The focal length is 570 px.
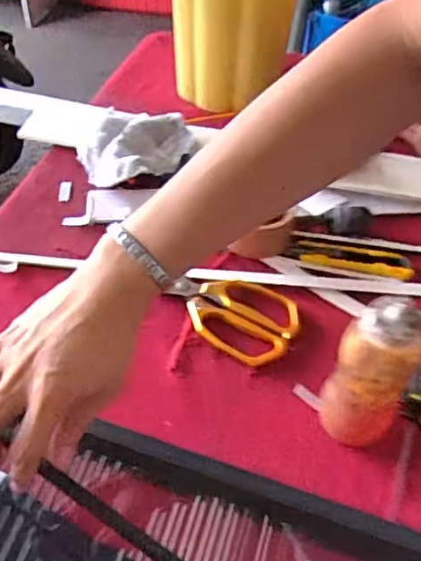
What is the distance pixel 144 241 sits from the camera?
37.2cm

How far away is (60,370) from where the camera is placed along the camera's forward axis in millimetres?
351

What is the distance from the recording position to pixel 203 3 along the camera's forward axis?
817mm

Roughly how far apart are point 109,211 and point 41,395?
41.9 centimetres

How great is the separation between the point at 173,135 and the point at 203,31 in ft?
0.698

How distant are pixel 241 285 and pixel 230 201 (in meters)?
0.283

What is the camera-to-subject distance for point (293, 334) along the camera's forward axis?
61.2 centimetres

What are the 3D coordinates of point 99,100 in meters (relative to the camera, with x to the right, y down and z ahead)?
(-0.175, -0.277, 0.885)

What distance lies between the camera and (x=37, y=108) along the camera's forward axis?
872mm

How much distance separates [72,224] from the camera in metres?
0.717

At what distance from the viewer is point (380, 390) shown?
457 millimetres

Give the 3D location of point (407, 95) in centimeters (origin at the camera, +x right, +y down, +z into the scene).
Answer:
(11.4, -10.8, 34.6)

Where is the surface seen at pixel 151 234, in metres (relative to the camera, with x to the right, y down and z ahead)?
(-0.039, -0.029, 0.371)

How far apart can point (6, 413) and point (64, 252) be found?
1.138 feet

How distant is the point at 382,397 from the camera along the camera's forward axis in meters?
0.467

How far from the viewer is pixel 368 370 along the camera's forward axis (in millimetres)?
449
